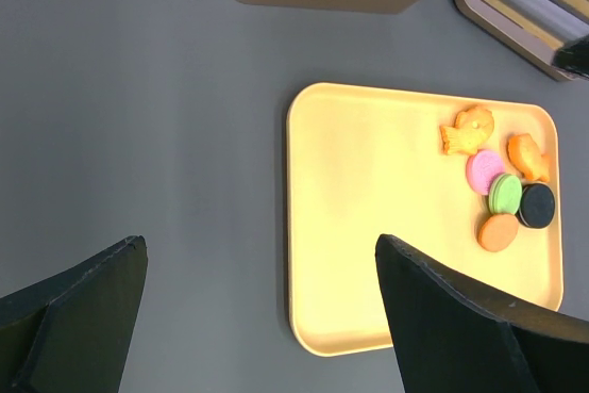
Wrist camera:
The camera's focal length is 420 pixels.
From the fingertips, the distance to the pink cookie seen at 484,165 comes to 0.337 meters.
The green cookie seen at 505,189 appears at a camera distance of 0.397 meters.
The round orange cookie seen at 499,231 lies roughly 0.340 meters from the fingertips.
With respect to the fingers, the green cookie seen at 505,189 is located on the right.
